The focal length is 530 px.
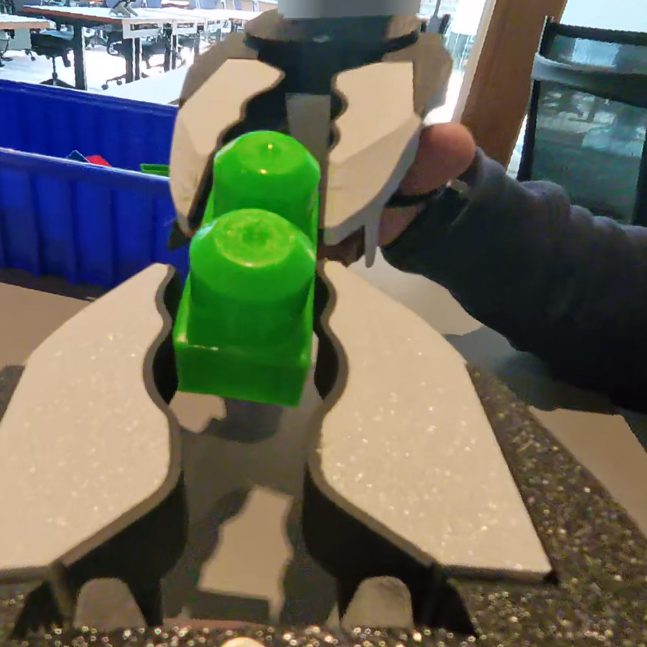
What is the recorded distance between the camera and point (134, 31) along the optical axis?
392.0cm

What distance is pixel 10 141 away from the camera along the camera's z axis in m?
0.59

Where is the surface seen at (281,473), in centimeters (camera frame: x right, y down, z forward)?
(-2.5, 8.0, 28.2)

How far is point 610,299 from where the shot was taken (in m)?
0.37

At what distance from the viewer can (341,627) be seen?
59 mm

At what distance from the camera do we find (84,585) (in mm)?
60

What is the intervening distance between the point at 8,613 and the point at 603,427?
39.3 cm

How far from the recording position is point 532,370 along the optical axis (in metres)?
0.43

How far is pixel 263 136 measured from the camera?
130 millimetres

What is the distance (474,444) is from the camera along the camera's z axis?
0.08 metres

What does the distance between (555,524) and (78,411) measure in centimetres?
6.8

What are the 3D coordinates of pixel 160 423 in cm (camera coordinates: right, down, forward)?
(-2.5, 1.5, 7.8)

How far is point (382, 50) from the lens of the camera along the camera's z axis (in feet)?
0.68

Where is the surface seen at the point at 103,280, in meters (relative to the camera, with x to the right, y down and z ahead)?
(-0.181, -0.035, 0.403)
